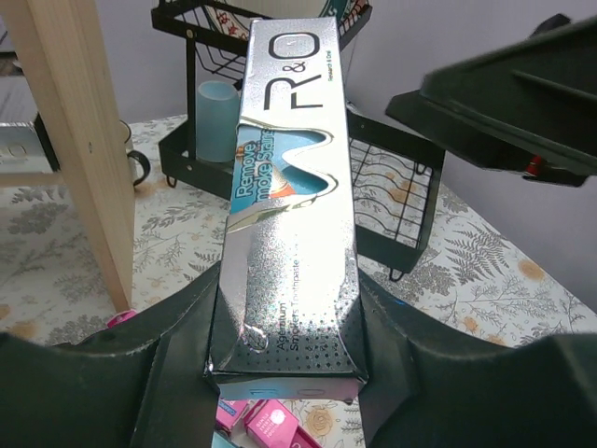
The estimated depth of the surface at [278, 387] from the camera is 0.107 metres.
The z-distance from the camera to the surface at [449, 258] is 0.564 metres.
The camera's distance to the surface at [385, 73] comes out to 0.786 metres.
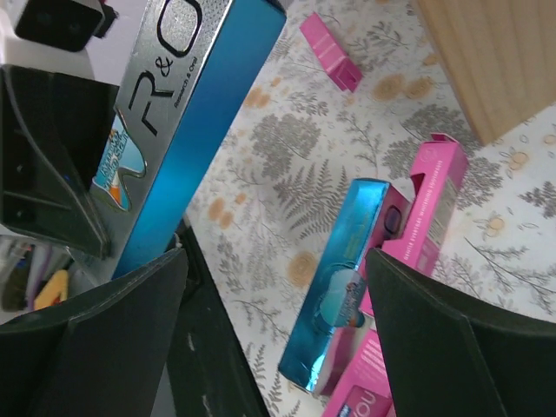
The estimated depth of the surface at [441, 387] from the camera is 0.080 metres.
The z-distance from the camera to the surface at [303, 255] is 0.385 metres.
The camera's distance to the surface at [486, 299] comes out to 0.253 metres.
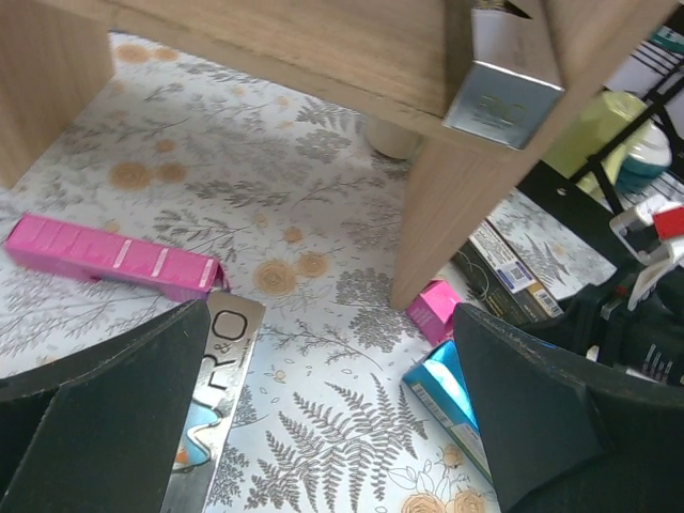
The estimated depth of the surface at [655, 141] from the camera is 0.549 metres.
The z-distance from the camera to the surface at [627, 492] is 0.064 metres.
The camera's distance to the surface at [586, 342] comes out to 0.321 metres.
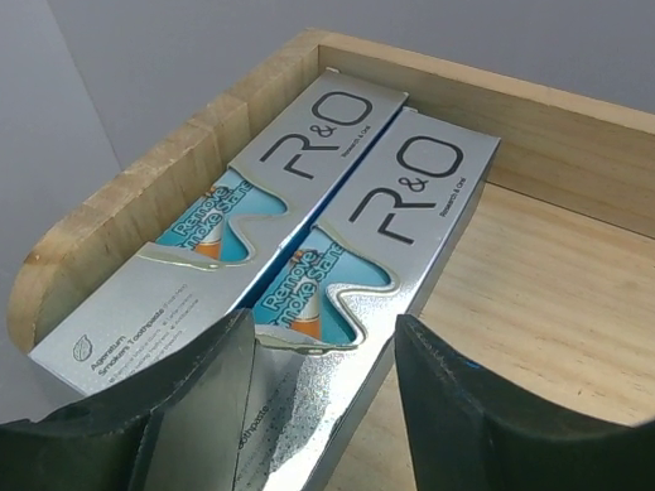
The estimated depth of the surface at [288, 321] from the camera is 0.157 metres.
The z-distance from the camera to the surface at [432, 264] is 0.172 metres.
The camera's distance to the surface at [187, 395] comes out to 0.086 metres.
